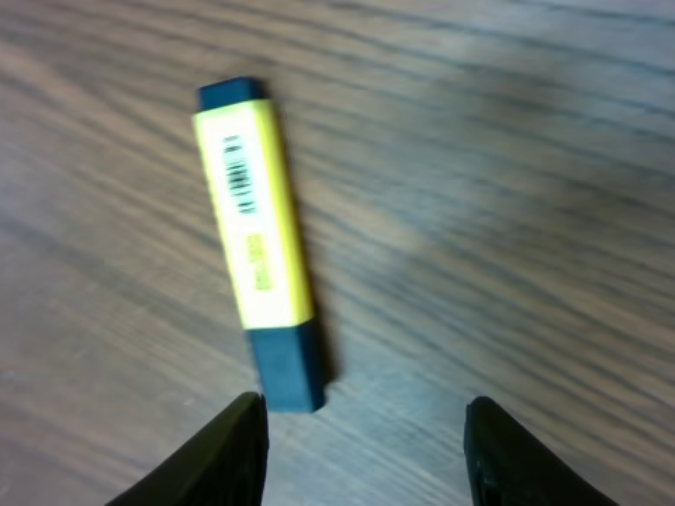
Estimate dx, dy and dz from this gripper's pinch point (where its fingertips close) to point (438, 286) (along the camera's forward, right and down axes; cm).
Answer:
(5.6, 2.7, -2.3)

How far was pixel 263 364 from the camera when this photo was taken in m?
0.165

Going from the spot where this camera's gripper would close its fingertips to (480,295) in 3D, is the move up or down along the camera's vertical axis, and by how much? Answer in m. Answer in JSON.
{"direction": "up", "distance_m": 0.020}

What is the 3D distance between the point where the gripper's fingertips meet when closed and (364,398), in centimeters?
8.0

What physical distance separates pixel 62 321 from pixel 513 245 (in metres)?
0.202

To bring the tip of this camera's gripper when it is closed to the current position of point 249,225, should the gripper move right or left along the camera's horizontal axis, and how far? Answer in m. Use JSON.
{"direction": "left", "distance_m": 0.035}

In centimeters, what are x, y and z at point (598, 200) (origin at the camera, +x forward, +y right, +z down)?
(12.6, 7.5, -1.5)

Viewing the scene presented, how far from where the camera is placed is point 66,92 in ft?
0.600

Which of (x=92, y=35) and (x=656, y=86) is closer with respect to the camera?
(x=656, y=86)

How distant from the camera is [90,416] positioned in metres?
0.231

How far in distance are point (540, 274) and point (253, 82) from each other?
10.9cm

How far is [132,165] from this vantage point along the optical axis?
0.181m

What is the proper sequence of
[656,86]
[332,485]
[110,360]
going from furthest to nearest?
1. [110,360]
2. [332,485]
3. [656,86]

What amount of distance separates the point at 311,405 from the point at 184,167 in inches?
3.87

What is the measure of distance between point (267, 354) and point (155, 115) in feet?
0.316

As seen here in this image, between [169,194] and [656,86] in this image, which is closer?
[656,86]

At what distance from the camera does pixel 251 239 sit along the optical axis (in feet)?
0.505

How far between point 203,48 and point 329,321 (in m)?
0.104

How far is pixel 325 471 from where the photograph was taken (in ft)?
0.618

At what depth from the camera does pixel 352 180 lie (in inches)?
5.94

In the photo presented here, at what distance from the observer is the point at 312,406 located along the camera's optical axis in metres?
0.163

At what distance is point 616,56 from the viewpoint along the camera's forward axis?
4.54 inches

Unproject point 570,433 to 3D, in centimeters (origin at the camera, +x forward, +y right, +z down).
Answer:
(14.7, 7.8, 6.1)

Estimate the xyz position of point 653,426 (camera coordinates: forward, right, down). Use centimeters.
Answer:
(13.7, 10.0, 5.5)

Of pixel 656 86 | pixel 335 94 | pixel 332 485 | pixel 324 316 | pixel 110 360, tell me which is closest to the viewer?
pixel 656 86

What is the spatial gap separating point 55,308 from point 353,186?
0.158m
